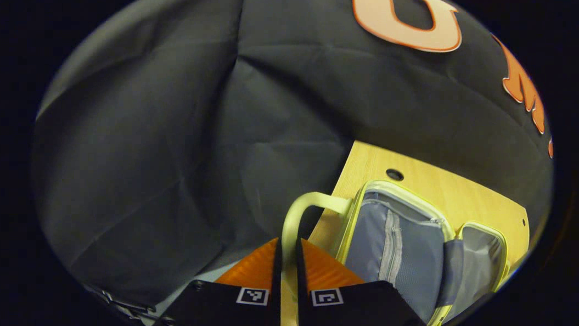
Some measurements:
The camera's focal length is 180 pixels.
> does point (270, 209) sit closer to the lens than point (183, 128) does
No
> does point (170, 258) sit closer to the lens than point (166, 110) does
No
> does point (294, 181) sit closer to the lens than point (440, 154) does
No
